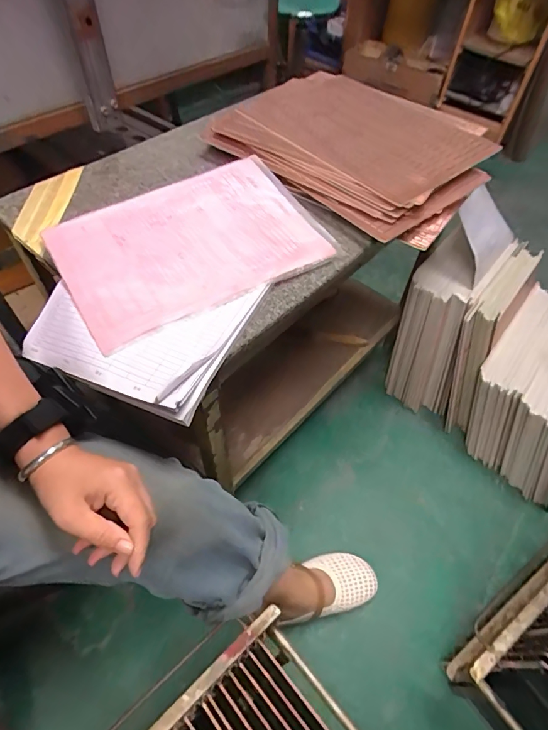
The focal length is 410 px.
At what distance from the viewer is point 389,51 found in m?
1.592

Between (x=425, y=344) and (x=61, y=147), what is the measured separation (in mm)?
951

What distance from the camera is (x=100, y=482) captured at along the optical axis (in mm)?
336

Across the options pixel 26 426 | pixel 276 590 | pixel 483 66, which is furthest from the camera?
pixel 483 66

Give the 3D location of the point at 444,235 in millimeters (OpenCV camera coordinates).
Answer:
(327, -248, 794)

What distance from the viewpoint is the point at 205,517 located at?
41.7cm

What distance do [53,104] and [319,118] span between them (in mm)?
363

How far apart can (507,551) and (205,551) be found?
2.165ft

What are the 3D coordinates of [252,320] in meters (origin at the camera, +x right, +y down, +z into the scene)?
(-0.024, -0.049, 0.453)

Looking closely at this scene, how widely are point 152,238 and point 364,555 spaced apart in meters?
0.680

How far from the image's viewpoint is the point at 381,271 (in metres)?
1.220

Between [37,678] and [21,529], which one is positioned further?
[37,678]

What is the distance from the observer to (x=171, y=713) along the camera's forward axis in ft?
1.600

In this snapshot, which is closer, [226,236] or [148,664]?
[226,236]

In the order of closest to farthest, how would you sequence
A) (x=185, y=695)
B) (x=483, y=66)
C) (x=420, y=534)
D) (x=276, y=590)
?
(x=185, y=695) → (x=276, y=590) → (x=420, y=534) → (x=483, y=66)

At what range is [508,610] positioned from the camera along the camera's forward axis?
0.626m

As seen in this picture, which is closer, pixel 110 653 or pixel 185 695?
pixel 185 695

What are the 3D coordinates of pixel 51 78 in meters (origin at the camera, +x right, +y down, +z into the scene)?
(-0.280, -0.361, 0.522)

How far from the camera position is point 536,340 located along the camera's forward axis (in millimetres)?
827

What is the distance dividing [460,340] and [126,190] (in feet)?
2.096

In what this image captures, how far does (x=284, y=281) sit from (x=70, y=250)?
25.0cm

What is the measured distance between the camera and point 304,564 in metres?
0.734

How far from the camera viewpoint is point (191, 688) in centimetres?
50.1
